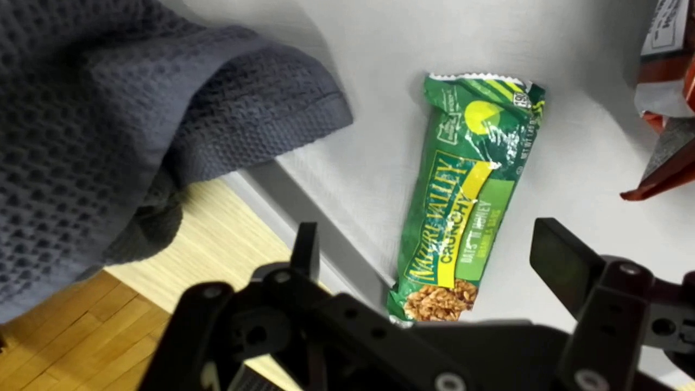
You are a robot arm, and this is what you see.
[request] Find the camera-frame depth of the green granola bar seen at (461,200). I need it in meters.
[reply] 0.170 m
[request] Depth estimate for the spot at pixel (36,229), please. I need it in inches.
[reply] 4.9 in
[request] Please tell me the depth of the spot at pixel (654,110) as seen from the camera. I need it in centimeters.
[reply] 13.7 cm
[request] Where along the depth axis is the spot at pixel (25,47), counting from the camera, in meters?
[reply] 0.111 m
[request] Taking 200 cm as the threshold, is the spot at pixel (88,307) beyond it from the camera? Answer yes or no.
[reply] no
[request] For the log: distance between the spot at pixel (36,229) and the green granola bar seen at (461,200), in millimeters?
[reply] 153 mm
